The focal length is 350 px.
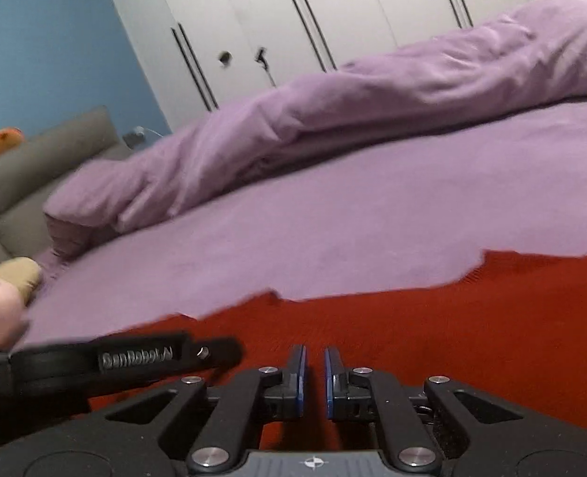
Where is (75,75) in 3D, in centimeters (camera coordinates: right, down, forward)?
(-133.3, -102.1, 166.5)

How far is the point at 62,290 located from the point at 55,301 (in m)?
0.07

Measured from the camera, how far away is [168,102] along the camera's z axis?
2222mm

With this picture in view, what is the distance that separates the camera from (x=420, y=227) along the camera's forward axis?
0.945ft

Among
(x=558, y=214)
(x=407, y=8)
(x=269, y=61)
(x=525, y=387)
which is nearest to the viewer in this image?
(x=525, y=387)

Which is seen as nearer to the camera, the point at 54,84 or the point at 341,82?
the point at 341,82

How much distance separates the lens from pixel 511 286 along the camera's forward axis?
16.5cm

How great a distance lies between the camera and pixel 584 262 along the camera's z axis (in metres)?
0.15

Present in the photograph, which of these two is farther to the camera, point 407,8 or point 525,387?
point 407,8

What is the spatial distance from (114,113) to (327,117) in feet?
6.19

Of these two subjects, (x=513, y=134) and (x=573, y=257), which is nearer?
(x=573, y=257)

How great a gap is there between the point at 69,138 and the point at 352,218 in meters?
1.60

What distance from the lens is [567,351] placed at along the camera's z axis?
0.370 feet

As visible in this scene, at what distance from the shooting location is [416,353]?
14.9 cm

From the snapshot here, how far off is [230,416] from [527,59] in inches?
25.51

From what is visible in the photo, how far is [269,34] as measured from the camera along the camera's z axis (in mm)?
1794

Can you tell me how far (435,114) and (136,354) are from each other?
0.55m

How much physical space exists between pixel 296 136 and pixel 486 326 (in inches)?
22.17

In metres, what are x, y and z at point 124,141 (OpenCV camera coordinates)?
(-1.058, -0.625, 1.954)

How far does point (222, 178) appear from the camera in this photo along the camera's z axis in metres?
0.73

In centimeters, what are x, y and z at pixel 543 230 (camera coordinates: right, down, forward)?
(18.0, -1.1, 20.7)

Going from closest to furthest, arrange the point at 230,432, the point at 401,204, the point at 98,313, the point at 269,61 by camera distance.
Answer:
the point at 230,432 < the point at 401,204 < the point at 98,313 < the point at 269,61

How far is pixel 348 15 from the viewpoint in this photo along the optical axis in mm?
1615
